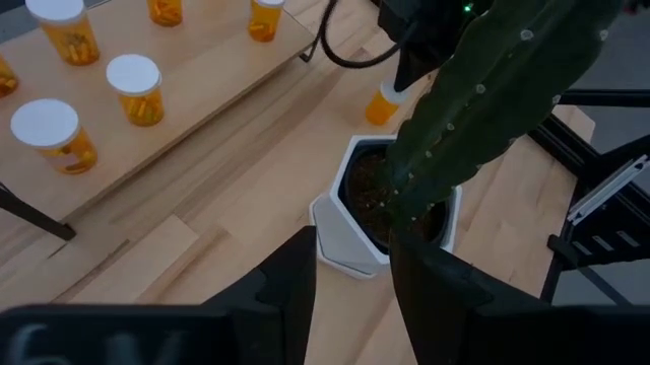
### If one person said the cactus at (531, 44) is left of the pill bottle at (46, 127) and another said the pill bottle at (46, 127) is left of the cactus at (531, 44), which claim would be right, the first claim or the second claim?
the second claim

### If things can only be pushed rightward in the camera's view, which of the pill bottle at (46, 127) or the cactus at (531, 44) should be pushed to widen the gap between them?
the cactus

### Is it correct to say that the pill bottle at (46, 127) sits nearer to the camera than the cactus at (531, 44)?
no

